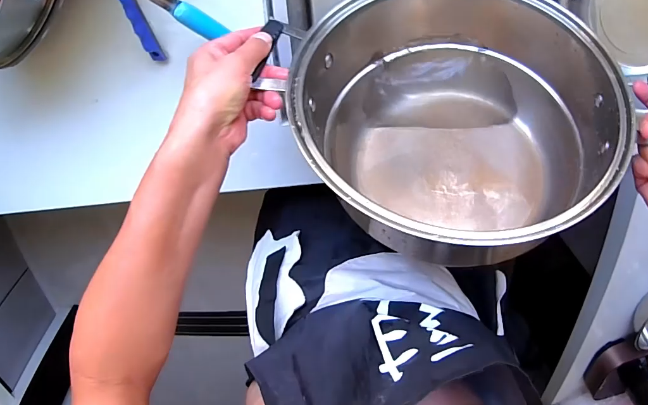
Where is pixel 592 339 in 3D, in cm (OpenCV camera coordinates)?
(68.4, 36.7, 79.0)

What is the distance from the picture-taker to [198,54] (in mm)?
301

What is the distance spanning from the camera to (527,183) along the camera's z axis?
1.375 ft

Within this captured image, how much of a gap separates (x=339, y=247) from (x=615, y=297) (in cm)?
76.6

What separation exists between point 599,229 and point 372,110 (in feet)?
2.417

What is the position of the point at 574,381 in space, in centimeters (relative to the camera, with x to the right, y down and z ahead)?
(69.9, 52.8, 86.0)

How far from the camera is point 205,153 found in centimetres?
29.3

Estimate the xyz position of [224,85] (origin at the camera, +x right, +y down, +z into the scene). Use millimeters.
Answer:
(-77, -88, 281)

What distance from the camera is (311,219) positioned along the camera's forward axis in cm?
55.6

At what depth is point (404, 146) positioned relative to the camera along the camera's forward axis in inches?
18.16

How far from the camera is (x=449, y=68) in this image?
1.439 ft

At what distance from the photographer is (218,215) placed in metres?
1.616

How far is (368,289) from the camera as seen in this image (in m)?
0.409

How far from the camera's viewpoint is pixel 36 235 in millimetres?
1374

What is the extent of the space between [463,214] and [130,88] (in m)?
0.469
